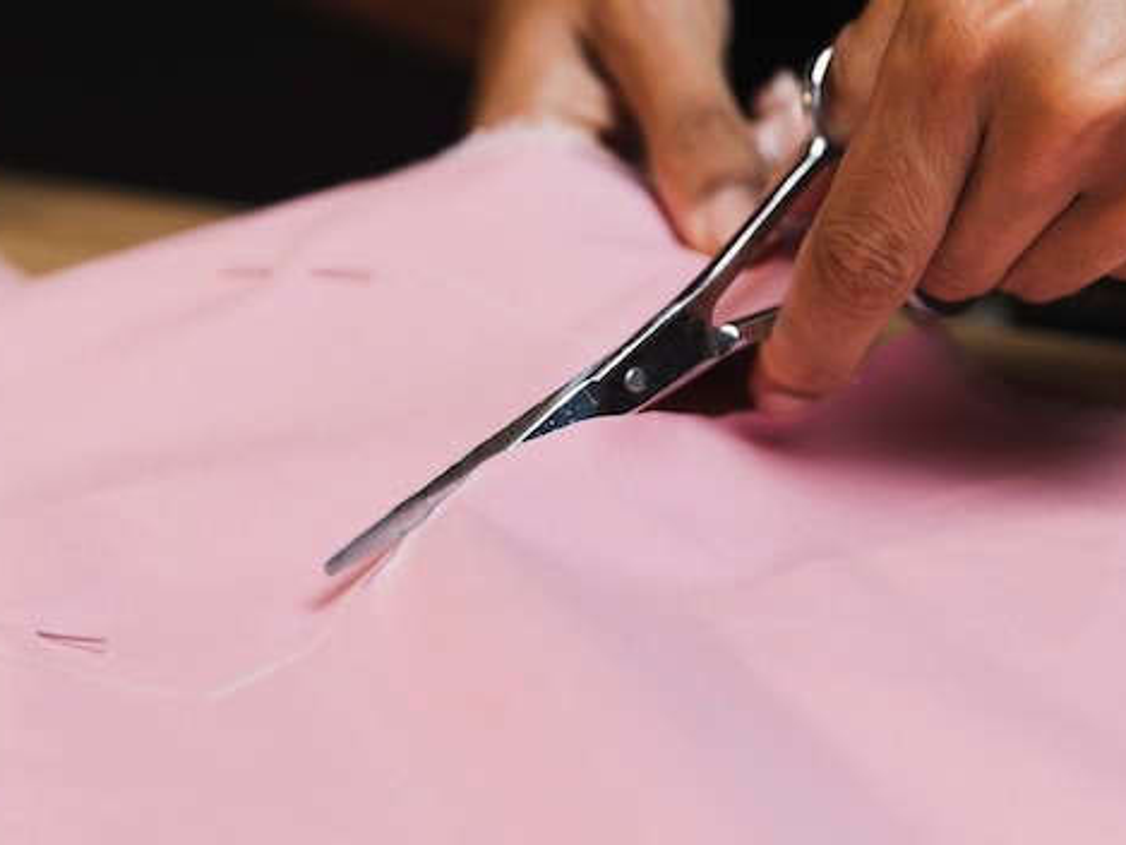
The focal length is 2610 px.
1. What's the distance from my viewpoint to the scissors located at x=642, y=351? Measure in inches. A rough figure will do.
19
